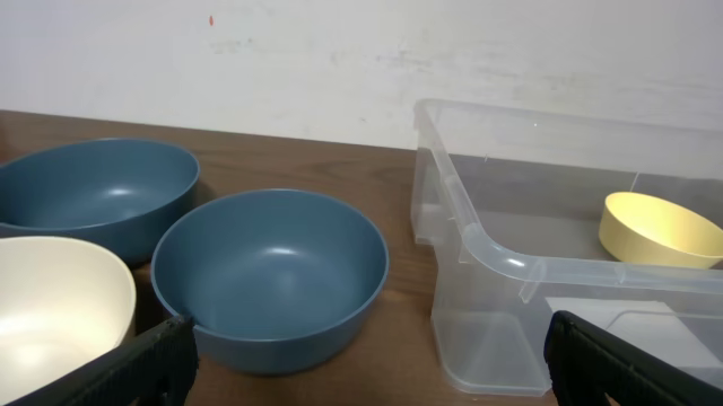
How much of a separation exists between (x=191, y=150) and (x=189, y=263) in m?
0.290

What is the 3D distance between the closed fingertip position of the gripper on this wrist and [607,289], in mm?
154

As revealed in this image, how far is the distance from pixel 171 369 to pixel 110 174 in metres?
0.397

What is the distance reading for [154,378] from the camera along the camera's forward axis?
78 mm

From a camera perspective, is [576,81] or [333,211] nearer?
[333,211]

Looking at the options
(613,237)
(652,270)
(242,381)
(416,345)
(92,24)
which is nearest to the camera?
(652,270)

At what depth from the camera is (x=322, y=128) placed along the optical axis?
1.956ft

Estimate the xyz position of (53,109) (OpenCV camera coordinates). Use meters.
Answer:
(-0.499, -0.151, 0.581)

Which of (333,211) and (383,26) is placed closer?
(333,211)

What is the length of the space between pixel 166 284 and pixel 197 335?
0.066 meters

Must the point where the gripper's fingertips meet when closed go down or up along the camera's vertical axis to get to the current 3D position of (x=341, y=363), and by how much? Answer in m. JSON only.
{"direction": "down", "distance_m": 0.084}

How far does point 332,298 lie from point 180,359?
9.29 inches

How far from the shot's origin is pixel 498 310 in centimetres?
20.9

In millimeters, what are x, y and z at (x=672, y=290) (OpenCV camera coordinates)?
(155, 44, 183)

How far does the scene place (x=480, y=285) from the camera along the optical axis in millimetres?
206

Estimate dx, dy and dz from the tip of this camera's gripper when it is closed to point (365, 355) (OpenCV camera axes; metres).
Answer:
(0.001, 0.081, 0.182)

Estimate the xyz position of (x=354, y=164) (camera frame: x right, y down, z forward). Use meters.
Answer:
(-0.016, -0.060, 0.552)

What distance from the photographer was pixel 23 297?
0.834 feet

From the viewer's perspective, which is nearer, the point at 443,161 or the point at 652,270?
the point at 652,270

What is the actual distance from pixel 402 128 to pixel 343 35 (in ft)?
0.545

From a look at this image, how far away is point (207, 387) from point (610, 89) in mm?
654

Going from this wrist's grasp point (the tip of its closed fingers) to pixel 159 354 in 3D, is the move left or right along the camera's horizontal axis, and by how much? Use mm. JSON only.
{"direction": "left", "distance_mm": 44}

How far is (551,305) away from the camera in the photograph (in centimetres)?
19.6

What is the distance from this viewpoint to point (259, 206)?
342 millimetres

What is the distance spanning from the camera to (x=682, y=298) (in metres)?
0.188

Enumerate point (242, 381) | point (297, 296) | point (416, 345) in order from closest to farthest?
point (242, 381), point (416, 345), point (297, 296)

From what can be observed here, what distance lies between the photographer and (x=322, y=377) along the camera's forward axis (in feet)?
0.848
